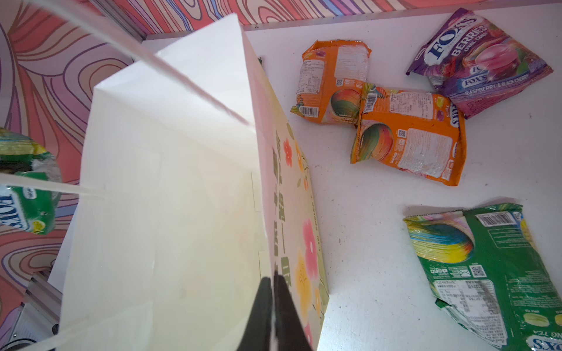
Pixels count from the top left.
When the spot at [469, 202] and the spot at [500, 268] are compared by camera distance, the farther is the spot at [469, 202].
When the spot at [413, 201] and the spot at [462, 308] are compared by camera distance, the farther is the spot at [413, 201].
When the spot at [119, 95] and the spot at [428, 232] are compared by camera distance, the farther is the spot at [428, 232].
The photo places the spot at [101, 146] at a depth of 142 mm.
The real-world distance between the spot at [413, 201] and the spot at [462, 308] is approximately 127 mm.
